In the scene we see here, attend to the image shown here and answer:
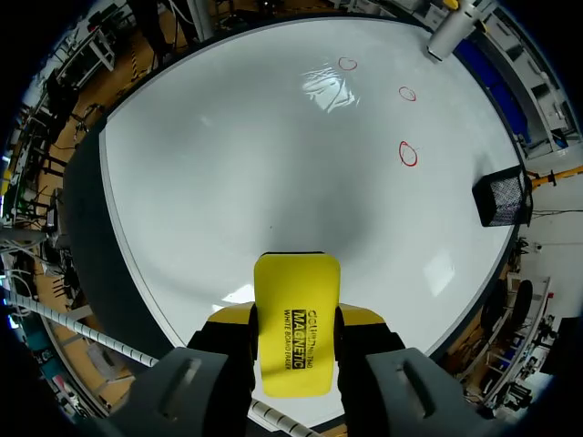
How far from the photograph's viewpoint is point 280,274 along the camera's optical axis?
0.10 meters

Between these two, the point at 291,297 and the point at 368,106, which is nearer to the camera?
the point at 291,297

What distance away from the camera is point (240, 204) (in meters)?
0.18

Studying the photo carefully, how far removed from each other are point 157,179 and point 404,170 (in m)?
0.28

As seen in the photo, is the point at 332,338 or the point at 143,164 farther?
the point at 143,164

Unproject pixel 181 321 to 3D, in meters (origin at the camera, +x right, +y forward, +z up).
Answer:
(-0.125, 0.163, -0.108)

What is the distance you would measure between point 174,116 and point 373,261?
288 mm

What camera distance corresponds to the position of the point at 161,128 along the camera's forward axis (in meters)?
0.17

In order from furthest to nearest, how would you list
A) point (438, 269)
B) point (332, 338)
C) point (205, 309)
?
point (438, 269) → point (205, 309) → point (332, 338)

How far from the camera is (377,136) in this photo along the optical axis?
0.632 feet

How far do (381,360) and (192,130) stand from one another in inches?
9.72

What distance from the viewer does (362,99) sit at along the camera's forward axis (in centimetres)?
19.5

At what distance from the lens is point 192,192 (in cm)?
17.3

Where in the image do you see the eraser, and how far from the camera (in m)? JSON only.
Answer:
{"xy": [293, 295], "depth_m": 0.093}

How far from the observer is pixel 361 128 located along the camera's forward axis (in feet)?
0.63

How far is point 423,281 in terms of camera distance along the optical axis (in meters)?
0.19

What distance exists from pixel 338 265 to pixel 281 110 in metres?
0.17

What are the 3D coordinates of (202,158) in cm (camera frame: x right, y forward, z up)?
(-9.8, 17.6, 6.7)
